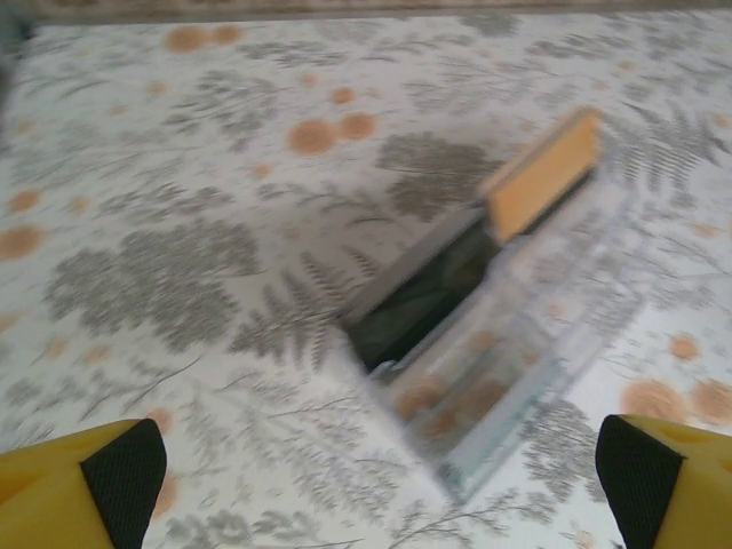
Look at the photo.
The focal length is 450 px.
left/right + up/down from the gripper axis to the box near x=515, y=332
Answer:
98mm right, 99mm down.
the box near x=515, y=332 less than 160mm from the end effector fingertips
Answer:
No.
